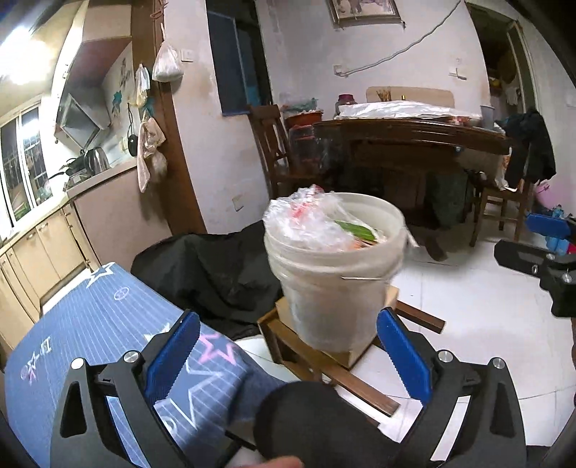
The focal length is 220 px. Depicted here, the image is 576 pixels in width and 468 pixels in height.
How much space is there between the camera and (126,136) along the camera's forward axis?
3.442 feet

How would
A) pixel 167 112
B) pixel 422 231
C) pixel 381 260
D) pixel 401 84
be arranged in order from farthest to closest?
1. pixel 401 84
2. pixel 422 231
3. pixel 167 112
4. pixel 381 260

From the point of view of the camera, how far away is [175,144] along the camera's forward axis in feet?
2.91

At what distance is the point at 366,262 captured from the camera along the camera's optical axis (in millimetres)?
278

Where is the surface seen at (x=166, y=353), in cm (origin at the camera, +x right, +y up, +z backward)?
(-4.8, -4.3, -7.0)

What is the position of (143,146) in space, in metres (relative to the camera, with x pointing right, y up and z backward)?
(-0.695, 0.474, -0.826)

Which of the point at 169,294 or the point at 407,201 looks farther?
the point at 407,201

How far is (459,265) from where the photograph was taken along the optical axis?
0.95 m

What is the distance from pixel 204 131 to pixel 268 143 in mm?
564

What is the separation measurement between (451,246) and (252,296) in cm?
120.6

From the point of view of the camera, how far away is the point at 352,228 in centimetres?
37.8

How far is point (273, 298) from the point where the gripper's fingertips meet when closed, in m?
0.70

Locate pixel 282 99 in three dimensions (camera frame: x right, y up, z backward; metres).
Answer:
(-0.042, 1.228, -1.575)

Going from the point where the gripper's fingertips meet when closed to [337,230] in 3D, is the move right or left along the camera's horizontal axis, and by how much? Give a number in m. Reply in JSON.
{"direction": "right", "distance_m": 0.079}

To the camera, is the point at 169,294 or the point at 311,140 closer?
the point at 169,294

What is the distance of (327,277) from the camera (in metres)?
0.29

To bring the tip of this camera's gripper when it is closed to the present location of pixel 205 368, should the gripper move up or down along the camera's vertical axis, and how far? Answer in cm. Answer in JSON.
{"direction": "down", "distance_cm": 10.8}

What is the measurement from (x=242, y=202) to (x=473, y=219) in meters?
1.79

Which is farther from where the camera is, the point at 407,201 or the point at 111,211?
the point at 407,201

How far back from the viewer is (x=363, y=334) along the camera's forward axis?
387mm

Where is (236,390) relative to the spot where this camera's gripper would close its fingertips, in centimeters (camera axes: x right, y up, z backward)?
(-5.5, -12.4, -6.8)

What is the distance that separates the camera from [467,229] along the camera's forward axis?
122.0cm

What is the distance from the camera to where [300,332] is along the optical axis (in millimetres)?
437

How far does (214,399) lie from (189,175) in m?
1.05

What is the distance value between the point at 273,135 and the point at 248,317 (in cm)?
129.7

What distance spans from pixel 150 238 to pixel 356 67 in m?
2.00

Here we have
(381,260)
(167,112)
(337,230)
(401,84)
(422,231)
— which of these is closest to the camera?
(381,260)
